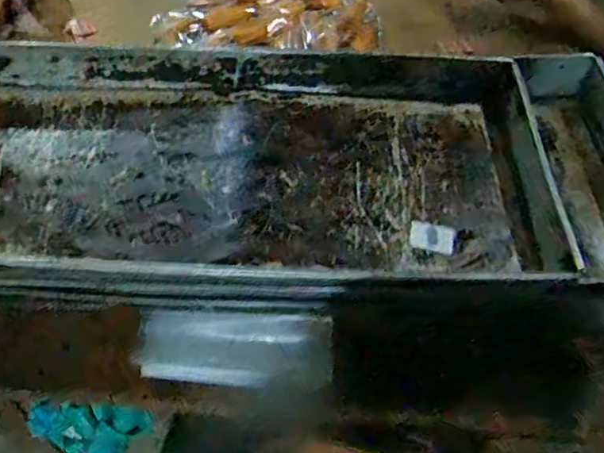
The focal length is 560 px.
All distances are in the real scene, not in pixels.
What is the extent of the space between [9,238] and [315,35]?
0.688 metres

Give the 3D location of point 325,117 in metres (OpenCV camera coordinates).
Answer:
(0.033, -0.158, 0.812)

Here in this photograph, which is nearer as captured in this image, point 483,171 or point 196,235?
point 196,235

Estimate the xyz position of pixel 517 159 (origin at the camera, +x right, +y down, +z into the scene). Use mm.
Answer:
(288, -90, 776)

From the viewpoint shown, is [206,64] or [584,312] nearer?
[584,312]

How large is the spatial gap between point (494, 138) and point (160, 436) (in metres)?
1.027

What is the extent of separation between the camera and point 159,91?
2.675 ft

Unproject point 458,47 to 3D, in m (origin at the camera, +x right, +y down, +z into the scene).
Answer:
(0.302, -0.351, 1.117)

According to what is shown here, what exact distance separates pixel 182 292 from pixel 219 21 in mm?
640

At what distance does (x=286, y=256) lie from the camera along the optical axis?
0.673 m

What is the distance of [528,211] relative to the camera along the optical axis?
2.344ft

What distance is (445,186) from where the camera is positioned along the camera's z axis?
750 millimetres

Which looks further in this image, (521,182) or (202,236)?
(521,182)

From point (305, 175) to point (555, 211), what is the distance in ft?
0.993

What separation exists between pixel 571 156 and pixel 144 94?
60.7 centimetres

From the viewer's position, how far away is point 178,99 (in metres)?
0.815

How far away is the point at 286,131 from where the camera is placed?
78.9cm

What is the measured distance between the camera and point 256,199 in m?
0.716

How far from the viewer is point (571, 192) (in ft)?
2.487

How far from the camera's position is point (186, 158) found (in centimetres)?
76.2

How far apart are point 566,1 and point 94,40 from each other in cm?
97.5
